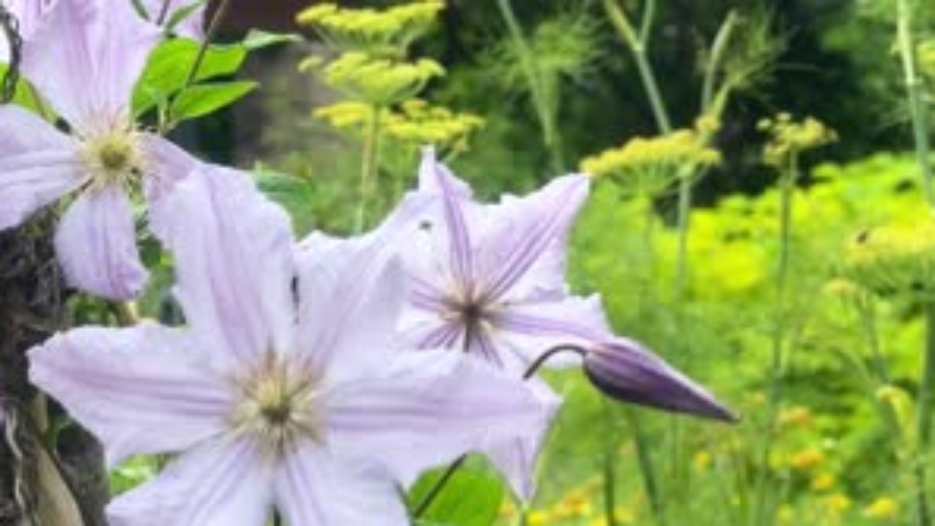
How far off is the yellow flower cluster located at 933,250 from whoever took this picture? Roughly is fine.
2.04 m
The purple striped petal located at 432,411 length? Roughly is fine.
0.05 m
Can I get the width of the purple striped petal located at 432,411? Roughly is fine.
0.03 m
